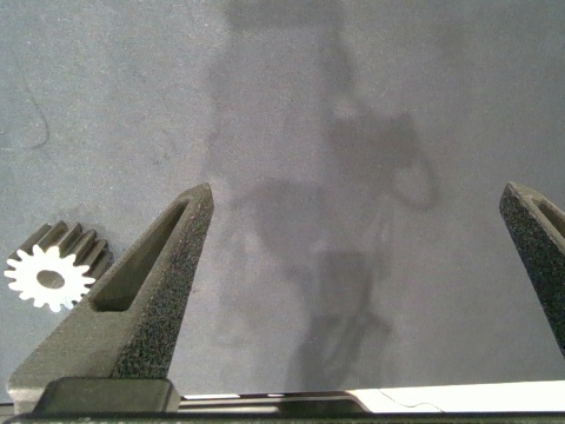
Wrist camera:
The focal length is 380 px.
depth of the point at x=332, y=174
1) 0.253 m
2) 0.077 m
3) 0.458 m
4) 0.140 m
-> 1)
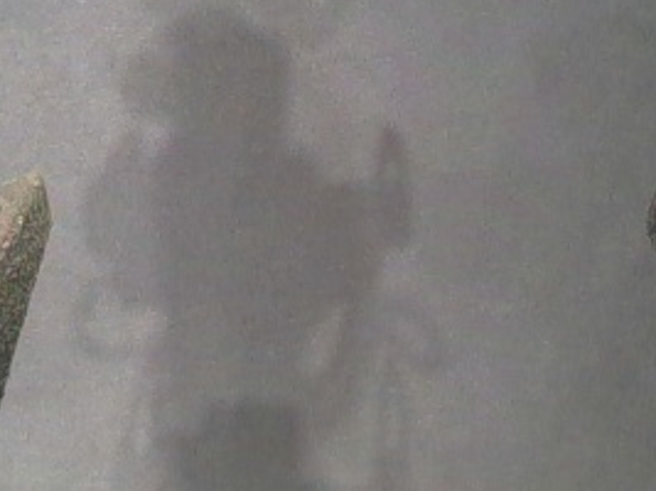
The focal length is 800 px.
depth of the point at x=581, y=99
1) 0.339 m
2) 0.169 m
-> 1)
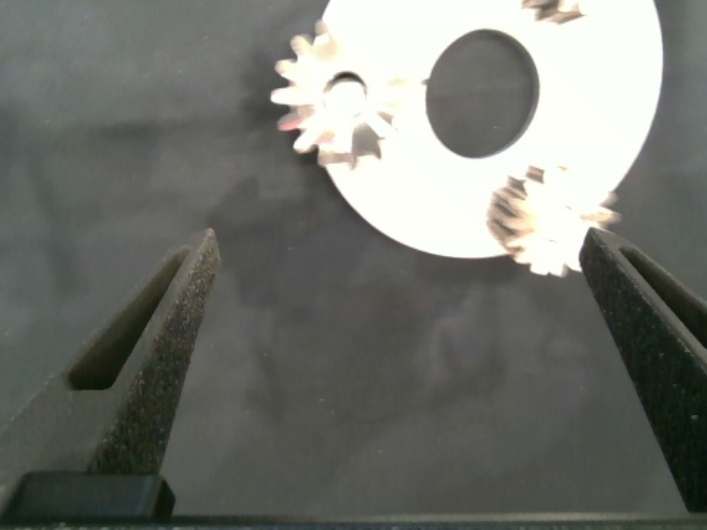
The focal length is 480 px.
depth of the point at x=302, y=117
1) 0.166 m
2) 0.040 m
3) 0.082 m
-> 1)
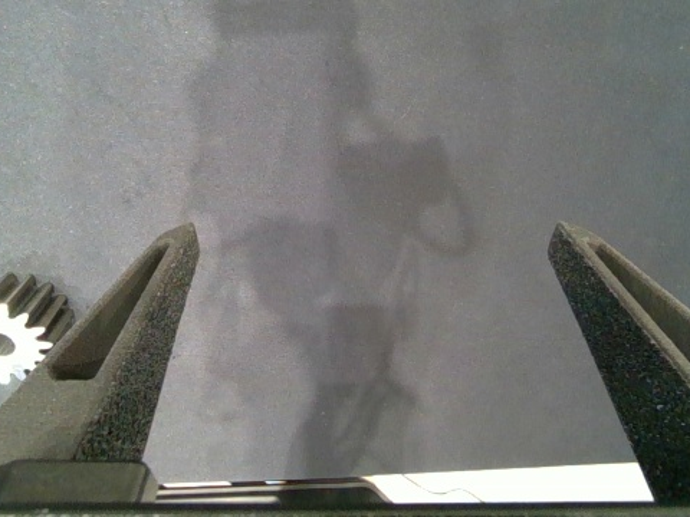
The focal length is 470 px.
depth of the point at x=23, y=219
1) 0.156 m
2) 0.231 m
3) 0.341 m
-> 2)
